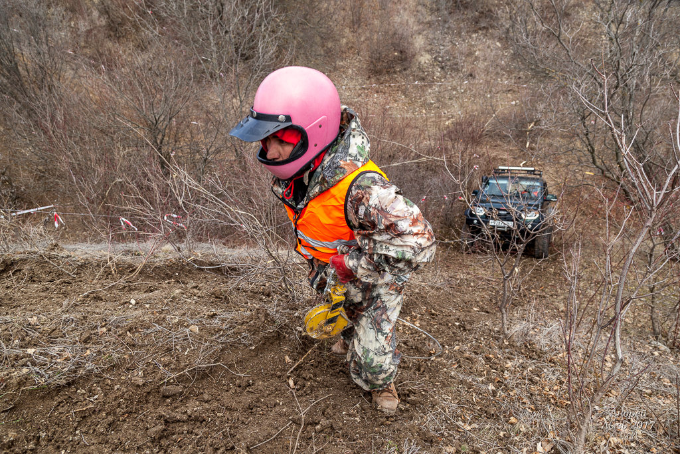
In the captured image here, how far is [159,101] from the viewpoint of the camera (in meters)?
10.4

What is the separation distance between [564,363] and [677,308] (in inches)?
75.6

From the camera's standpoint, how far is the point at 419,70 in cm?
1955

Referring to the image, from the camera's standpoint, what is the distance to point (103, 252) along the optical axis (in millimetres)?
4215

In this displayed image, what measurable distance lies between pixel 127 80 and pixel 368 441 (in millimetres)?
10547

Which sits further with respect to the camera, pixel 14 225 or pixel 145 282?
pixel 14 225

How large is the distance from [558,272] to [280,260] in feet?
23.8

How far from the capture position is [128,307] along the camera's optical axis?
3.25 m

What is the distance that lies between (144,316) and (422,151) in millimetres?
10116

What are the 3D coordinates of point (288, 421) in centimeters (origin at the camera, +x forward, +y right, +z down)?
(259, -32, 120)

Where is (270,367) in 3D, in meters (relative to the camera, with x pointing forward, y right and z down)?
(2.99, -0.50, 1.01)

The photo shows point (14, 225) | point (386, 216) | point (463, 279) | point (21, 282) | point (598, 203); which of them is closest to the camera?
point (386, 216)

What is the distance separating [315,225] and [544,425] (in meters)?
2.00

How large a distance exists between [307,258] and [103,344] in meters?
1.48

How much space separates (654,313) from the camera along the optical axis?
16.5 ft

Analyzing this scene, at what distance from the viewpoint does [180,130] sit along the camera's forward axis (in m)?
11.5

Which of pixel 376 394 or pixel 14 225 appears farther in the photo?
pixel 14 225

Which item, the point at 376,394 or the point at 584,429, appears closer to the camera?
the point at 584,429

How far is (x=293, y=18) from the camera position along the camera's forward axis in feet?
64.6

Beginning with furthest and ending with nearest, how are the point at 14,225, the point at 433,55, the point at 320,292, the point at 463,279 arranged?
the point at 433,55 → the point at 463,279 → the point at 14,225 → the point at 320,292

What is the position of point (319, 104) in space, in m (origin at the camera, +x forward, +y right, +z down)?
(2.27, -0.11, -0.66)

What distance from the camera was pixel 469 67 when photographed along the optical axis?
63.6 ft

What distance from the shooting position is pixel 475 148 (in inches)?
544
